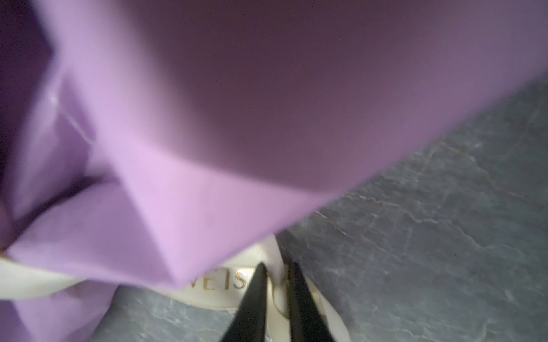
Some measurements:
the spot at pixel [498, 320] or the spot at pixel [142, 320] nearer to camera
Answer:
the spot at pixel [498, 320]
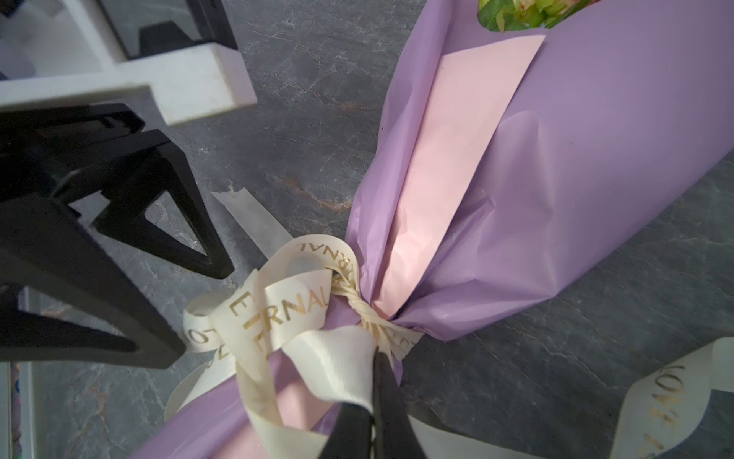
the spot at pixel [669, 328] or the spot at pixel [364, 73] nearer to camera
Answer:
the spot at pixel [669, 328]
